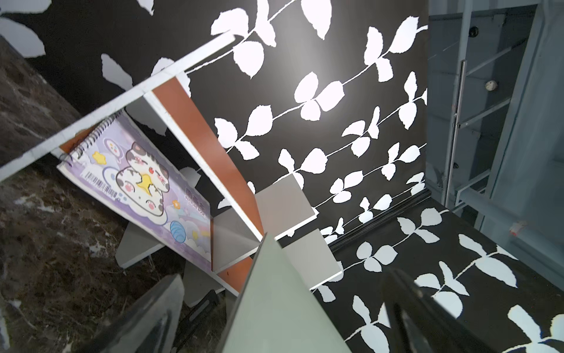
How far are the fingers' ends from the cartoon-cat notebook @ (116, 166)? Report lengths in cm. -> 31 cm
